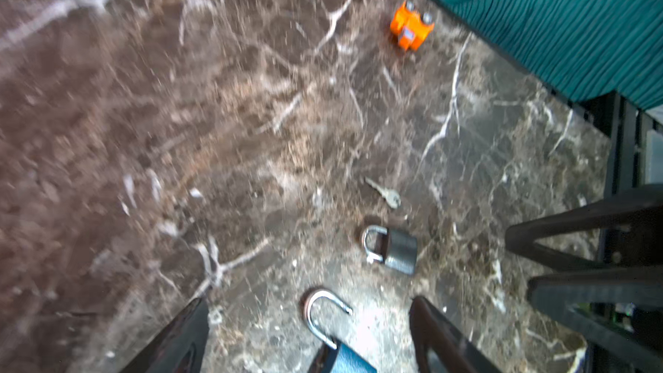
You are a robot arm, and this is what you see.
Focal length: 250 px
Between the orange toy car and the small dark padlock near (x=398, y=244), the object the gripper's fingertips would have to travel a shorter distance to reach is the small dark padlock.
The sideways direction that takes the gripper toward the key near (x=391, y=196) is right.
The orange toy car is the target; the vertical direction the key needs to travel in the image is up.
